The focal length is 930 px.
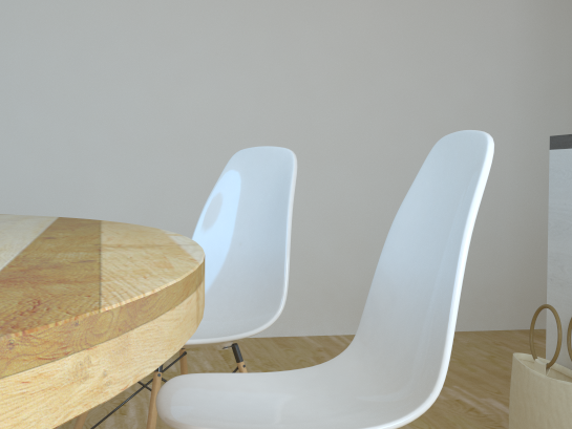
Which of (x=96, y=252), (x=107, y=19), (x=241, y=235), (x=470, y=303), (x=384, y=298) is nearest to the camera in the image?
(x=96, y=252)

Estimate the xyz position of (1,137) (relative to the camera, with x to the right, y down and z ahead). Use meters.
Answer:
(-1.36, -0.37, 4.51)

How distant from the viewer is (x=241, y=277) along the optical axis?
2.31 m

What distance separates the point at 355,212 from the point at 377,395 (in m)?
3.37

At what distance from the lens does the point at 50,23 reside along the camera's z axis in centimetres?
454

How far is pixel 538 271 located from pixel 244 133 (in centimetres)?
180

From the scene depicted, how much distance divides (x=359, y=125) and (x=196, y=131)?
849 millimetres

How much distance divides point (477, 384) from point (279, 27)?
210 centimetres

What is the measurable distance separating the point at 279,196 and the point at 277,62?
8.53ft

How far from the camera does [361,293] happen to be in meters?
4.89

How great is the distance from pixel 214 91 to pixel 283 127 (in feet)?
1.30

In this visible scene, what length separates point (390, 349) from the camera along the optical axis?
62.0 inches

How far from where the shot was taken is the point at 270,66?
15.6 ft

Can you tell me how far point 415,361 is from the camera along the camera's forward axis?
146 centimetres

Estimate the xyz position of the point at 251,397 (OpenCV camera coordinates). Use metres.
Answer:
(-0.06, 0.30, 1.56)

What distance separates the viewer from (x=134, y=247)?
48.8 inches

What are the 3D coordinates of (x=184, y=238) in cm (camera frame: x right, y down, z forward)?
(-15, 4, 142)

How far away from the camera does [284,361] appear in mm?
4171

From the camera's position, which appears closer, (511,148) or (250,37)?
(250,37)

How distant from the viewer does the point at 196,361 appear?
4.16 meters

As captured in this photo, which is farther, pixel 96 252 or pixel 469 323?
pixel 469 323

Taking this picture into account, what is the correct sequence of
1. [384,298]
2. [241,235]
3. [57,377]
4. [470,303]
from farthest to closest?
1. [470,303]
2. [241,235]
3. [384,298]
4. [57,377]

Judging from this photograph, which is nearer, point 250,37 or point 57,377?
point 57,377
